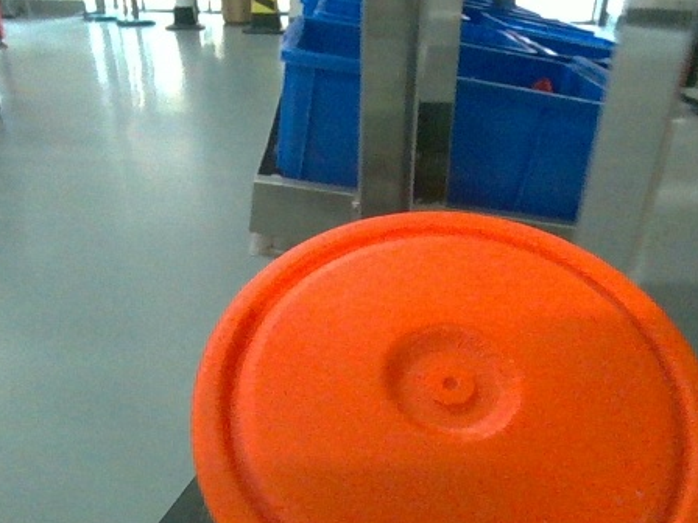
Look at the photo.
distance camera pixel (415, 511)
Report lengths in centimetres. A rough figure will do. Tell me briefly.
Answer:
6 cm or so.
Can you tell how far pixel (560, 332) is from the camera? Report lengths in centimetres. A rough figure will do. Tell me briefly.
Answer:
Estimated at 6 cm.
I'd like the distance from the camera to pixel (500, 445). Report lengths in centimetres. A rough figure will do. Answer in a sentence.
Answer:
The depth is 6 cm.
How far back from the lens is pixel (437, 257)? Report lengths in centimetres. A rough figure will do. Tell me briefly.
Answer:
Maybe 7 cm.
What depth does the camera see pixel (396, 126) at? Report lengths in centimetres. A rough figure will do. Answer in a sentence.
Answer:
That's 70 cm.
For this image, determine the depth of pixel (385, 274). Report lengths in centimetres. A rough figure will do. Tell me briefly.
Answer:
Maybe 7 cm.
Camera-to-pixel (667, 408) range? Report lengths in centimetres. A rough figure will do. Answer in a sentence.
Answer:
The depth is 6 cm.
